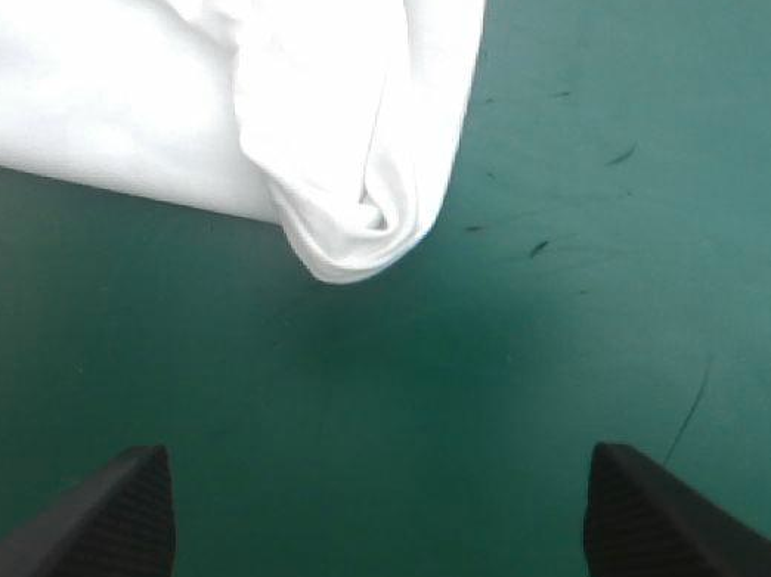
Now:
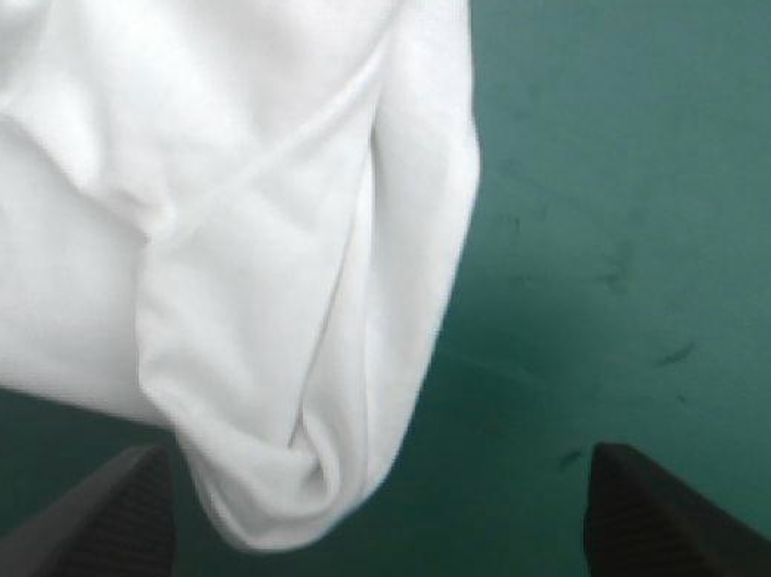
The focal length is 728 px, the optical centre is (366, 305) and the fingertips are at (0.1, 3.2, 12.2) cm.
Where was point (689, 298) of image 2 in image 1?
[627, 109]
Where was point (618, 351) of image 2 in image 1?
[574, 156]
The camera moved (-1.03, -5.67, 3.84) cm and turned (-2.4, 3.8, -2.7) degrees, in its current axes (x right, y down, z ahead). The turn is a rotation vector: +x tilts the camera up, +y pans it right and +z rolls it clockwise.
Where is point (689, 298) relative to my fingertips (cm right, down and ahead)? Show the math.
In image 1: (627, 109)
Lens distortion: small
Corrected for the turn = (627, 109) rotated by (2.4, -3.8, 2.7) degrees = (586, 92)
Shift in y = 92 − 298 = -206 px
Pixels from centre = 92 − 305 = -213 px
Depth = (focal length × move down − pixels from centre × move ahead) ÷ shift = (728 × (-5.67) − (-213) × 3.84) ÷ (-206) = (-4127.76 − (-817.92)) ÷ (-206) = -3309.84 ÷ (-206) = 16.1 cm
Right of the camera = (x − centre x) × depth ÷ focal length = (689 − 366) × 16.1 ÷ 728 = 7.1 cm
Down from the camera = (y − centre y) × depth ÷ focal length = (298 − 305) × 16.1 ÷ 728 = -0.2 cm
From the fingertips = (right, down, depth) − fingertips = (7.1, -0.2, 16.1) − (0.1, 3.2, 12.2) = (7.0, -3.4, 3.9) cm
Between the fingers? no
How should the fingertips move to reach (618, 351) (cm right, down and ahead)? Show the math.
In image 1: (574, 156)
Lens distortion: small
Corrected for the turn = (574, 156) rotated by (2.4, -3.8, 2.7) degrees = (532, 136)
Shift in y = 136 − 351 = -215 px
Pixels from centre = 136 − 305 = -169 px
Depth = (focal length × move down − pixels from centre × move ahead) ÷ shift = (728 × (-5.67) − (-169) × 3.84) ÷ (-215) = (-4127.76 − (-648.96)) ÷ (-215) = -3478.8 ÷ (-215) = 16.2 cm
Right of the camera = (x − centre x) × depth ÷ focal length = (618 − 366) × 16.2 ÷ 728 = 5.6 cm
Down from the camera = (y − centre y) × depth ÷ focal length = (351 − 305) × 16.2 ÷ 728 = 1.0 cm
From the fingertips = (right, down, depth) − fingertips = (5.6, 1.0, 16.2) − (0.1, 3.2, 12.2) = (5.5, -2.2, 4.0) cm
Between the fingers? no
